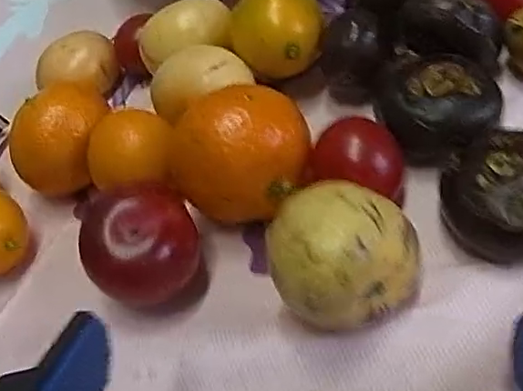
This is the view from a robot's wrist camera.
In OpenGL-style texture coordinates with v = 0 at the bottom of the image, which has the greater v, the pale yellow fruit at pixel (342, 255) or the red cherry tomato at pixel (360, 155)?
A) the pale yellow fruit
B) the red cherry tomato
B
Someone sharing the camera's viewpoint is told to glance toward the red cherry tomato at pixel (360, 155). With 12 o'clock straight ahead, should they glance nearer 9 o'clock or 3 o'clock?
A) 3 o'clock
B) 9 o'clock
A
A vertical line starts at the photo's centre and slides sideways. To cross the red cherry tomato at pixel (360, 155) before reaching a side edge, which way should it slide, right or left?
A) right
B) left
A
